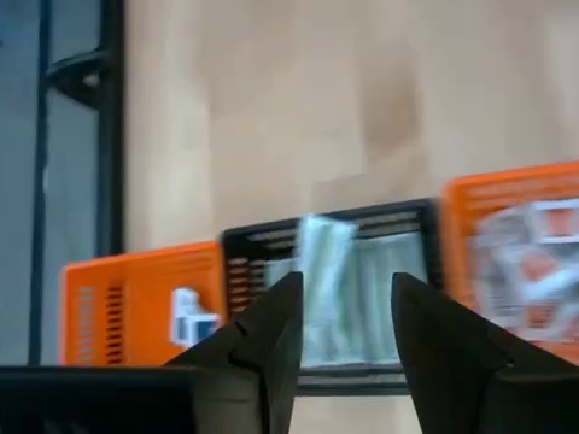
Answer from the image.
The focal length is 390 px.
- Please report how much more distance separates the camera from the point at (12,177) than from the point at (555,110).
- 126.7 cm
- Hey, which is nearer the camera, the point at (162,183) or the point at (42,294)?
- the point at (162,183)
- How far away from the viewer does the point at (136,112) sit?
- 40.0 cm
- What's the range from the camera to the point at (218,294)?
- 26.6 cm
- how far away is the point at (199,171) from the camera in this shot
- 35.9 cm
